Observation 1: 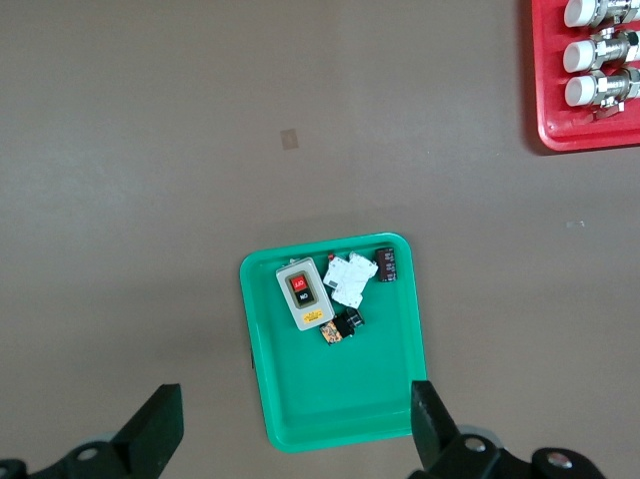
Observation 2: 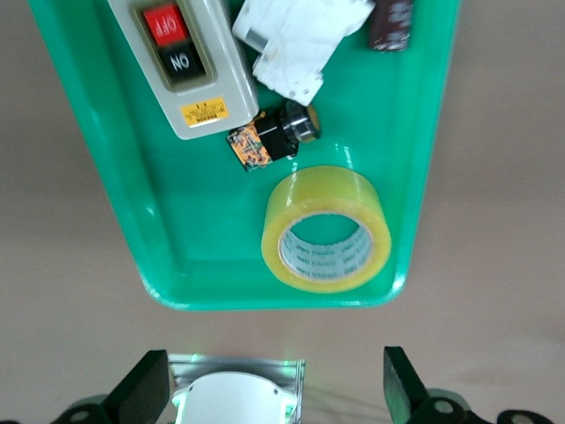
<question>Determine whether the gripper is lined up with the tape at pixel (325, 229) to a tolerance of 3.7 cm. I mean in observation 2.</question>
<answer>no</answer>
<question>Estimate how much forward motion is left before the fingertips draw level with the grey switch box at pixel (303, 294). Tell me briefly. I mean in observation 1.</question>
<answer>The grey switch box at pixel (303, 294) is 40.1 cm ahead.</answer>
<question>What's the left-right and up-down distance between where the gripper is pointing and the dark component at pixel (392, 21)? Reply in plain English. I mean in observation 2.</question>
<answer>Needs 6.8 cm right and 18.0 cm up to point at the dark component at pixel (392, 21).</answer>
